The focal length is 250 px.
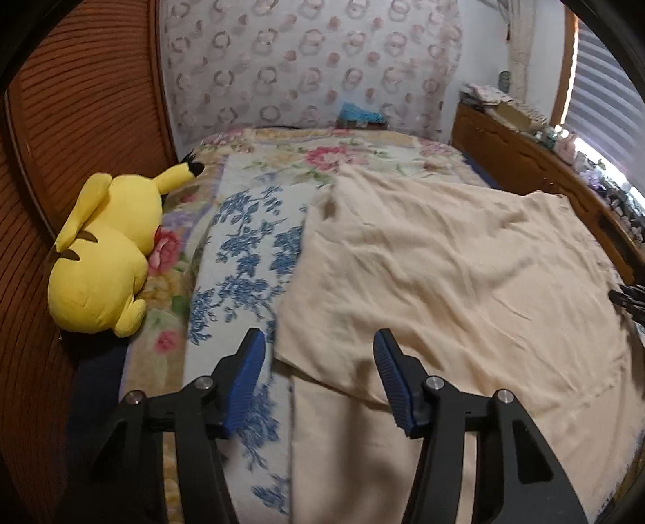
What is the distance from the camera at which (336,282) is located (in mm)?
157

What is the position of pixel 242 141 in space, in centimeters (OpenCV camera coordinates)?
(-36.1, -54.8, 100.8)

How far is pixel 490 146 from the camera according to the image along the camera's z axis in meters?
1.431

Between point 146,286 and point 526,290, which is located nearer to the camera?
point 526,290

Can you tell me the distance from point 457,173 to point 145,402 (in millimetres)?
1262

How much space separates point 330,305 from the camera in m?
0.149

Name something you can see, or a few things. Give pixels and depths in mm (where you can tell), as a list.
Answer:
- blue-flowered cover (248, 251): 198 mm
- yellow plush toy (101, 259)
- slatted wooden wall (77, 120)
- large cream garment (445, 263): 166 mm
- patterned headboard cloth (314, 63): 1398 mm

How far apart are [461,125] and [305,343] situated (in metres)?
2.370

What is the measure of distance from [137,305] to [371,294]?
43.3 centimetres

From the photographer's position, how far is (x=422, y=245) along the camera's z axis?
0.575 ft

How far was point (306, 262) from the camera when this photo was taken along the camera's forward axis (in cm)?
16.5

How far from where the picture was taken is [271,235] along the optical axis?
8.36 inches

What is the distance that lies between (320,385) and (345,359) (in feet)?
0.067

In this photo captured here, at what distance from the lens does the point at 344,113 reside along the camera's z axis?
5.495 ft

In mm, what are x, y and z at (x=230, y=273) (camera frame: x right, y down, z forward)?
(-70, 8, 182)

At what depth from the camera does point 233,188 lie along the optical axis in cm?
69.1

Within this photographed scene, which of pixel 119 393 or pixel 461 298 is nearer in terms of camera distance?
pixel 461 298

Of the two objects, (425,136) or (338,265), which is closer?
(338,265)
